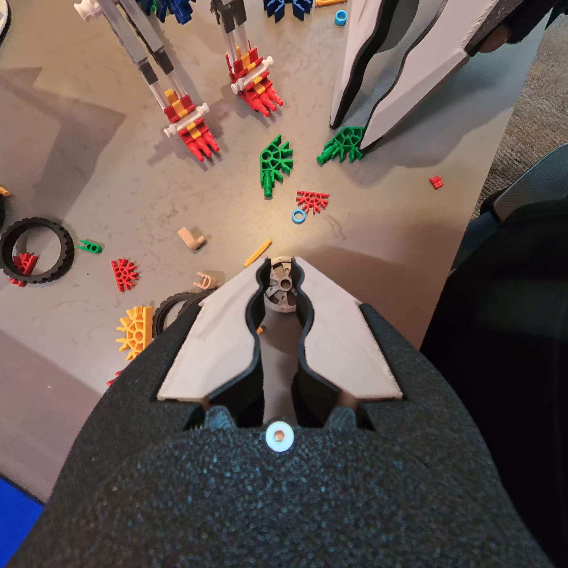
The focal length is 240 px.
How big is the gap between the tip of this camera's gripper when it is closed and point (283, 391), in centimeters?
8.9

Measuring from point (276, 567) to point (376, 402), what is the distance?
38mm

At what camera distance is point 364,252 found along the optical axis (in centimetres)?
16.9

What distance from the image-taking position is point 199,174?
173 mm

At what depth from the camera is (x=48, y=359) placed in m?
0.16

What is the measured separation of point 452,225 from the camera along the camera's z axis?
170 millimetres

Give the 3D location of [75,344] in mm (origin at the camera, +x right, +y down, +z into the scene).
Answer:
(-143, 42, 163)

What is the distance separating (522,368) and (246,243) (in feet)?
0.60

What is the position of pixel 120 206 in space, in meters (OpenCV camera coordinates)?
(-0.117, -0.055, 0.171)

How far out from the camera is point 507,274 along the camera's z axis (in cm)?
16.8

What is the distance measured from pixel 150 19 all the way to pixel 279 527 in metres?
0.30

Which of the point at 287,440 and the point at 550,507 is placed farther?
the point at 550,507

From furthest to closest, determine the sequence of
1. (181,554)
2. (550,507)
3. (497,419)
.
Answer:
(497,419) → (550,507) → (181,554)

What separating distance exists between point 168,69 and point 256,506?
0.19m

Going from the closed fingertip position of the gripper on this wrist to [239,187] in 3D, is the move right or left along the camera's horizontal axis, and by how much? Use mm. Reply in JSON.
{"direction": "left", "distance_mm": 32}

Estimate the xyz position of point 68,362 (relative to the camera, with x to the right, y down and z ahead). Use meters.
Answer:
(-0.147, 0.054, 0.162)

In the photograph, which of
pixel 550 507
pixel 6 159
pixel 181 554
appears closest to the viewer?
pixel 181 554

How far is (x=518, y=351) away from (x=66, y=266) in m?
0.29

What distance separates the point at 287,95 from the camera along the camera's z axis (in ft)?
0.58

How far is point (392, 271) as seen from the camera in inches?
6.62

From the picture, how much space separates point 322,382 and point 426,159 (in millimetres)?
185

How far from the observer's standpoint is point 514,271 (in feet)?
0.55

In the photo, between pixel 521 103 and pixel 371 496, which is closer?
pixel 371 496

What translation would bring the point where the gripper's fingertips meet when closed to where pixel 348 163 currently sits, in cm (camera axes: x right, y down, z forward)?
(4.7, -7.3, 2.2)

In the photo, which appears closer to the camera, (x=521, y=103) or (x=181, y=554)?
(x=181, y=554)

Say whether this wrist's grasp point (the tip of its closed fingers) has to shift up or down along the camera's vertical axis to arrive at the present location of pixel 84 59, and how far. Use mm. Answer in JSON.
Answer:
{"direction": "up", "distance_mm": 154}

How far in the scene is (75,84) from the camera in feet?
0.58
